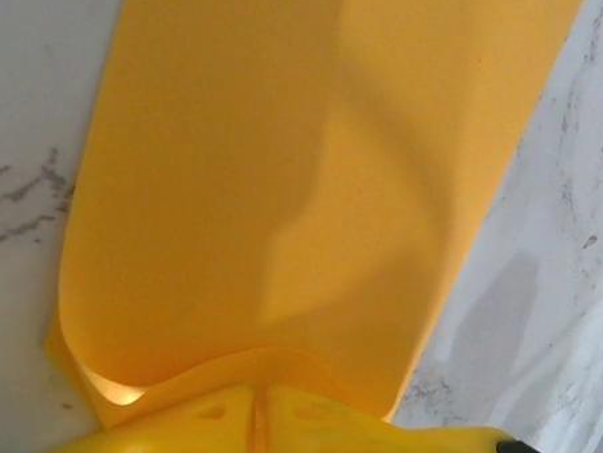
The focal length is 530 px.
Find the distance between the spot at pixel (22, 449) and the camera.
6.0 centimetres
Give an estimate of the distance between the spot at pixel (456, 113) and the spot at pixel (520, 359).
14.4 centimetres
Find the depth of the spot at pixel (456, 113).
10.4 centimetres
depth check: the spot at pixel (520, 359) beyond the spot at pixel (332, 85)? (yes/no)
yes
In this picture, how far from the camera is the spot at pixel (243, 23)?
6.3 centimetres
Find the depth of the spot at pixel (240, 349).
8.2 centimetres
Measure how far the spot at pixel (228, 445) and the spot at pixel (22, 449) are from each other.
2.6 centimetres
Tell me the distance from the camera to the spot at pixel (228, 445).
6.6 centimetres
